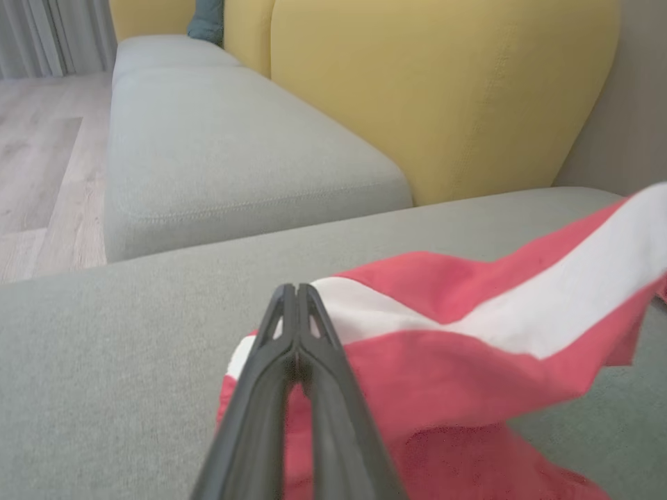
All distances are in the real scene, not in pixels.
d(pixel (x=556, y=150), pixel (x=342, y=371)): 0.811 m
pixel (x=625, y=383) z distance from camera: 0.277 m
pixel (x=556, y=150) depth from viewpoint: 0.719 m
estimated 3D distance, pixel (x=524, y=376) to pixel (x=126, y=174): 0.627 m
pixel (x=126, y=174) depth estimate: 0.553 m
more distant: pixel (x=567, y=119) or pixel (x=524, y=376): pixel (x=567, y=119)
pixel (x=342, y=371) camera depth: 0.072 m
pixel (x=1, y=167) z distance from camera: 1.243 m
